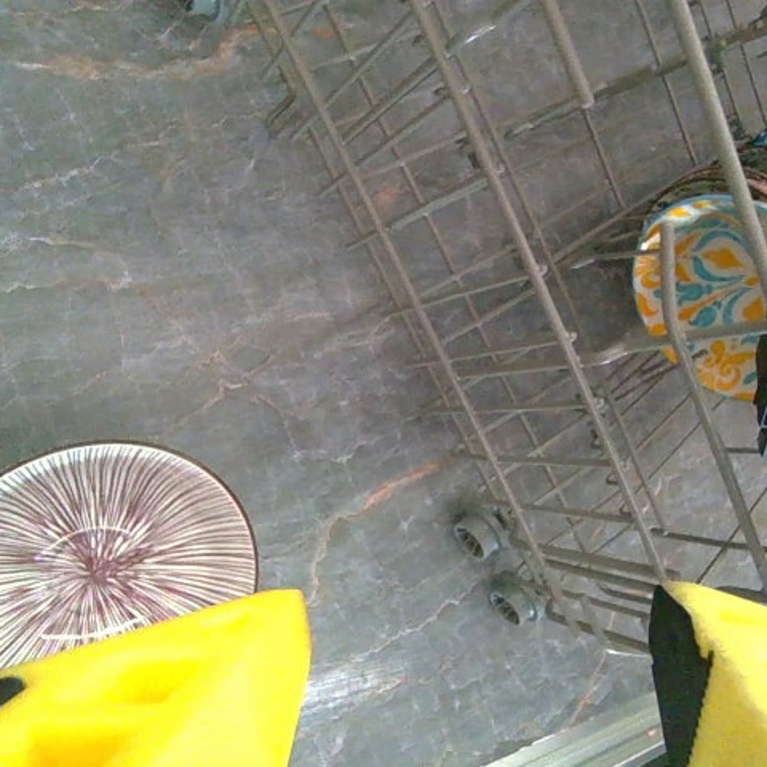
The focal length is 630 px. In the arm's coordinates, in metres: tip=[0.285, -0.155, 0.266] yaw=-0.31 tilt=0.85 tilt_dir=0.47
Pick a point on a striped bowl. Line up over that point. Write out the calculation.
Striped bowl: at (95, 544)
Spot straight below the gripper: (154, 513)
Gap right in the image: about -0.021 m
Gap up in the image: about -0.012 m
Image right, in the arm's axes = (cos(yaw), sin(yaw)) = (cos(-0.31), sin(-0.31)) = (0.952, -0.305)
Image up, in the arm's axes = (-sin(yaw), cos(yaw)) = (0.305, 0.952)
Move = gap right * image right + gap up * image up = -0.021 * (0.952, -0.305) + (-0.012) * (0.305, 0.952) = (-0.024, -0.005) m
Goal = tip + move = (0.285, -0.155) + (-0.024, -0.005) = (0.261, -0.160) m
Distance to move = sqrt((-0.024)^2 + (-0.005)^2) = 0.025 m
Lined up already (within 0.02 m)? 0.025 >= 0.02, so no
